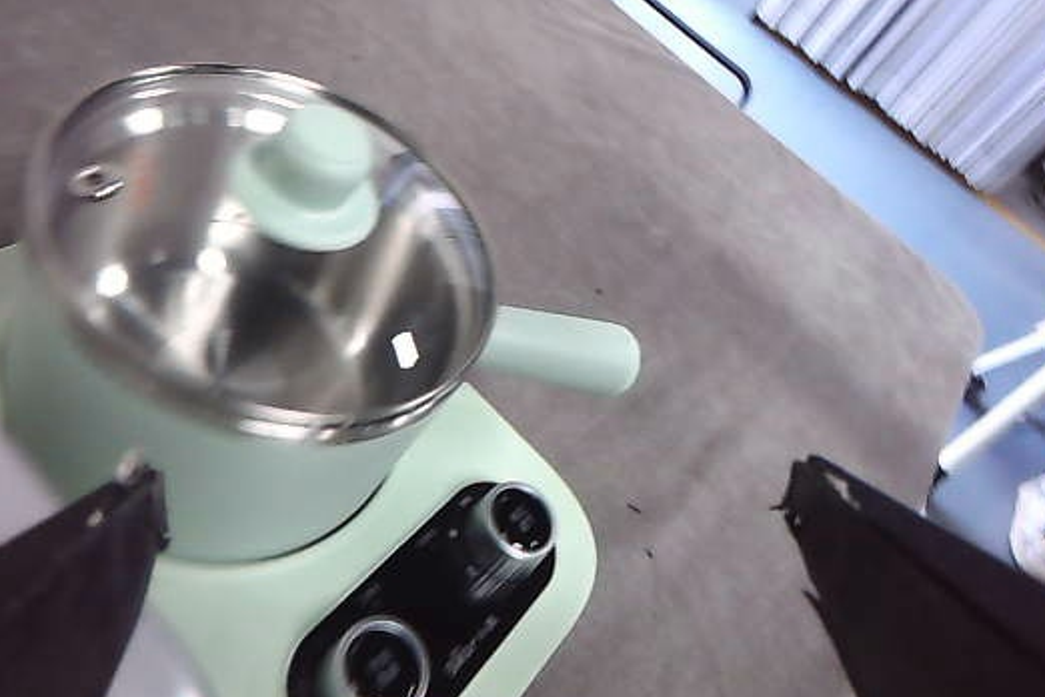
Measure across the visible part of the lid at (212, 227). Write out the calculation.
True span: about 15.2 cm
Edge pixels: (45, 138), (469, 363)
Apparent span = sqrt((469 - 45)^2 + (363 - 138)^2) = 480 px
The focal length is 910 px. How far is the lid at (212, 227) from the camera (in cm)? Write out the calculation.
Depth = focal length * true span / apparent span = 910 * 15.2 / 480 = 28.8 cm
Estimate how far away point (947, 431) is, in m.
0.671
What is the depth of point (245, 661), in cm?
29.4
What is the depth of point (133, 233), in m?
0.280
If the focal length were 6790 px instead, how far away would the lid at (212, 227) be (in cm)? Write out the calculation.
Depth = focal length * true span / apparent span = 6790 * 15.2 / 480 = 215.0 cm
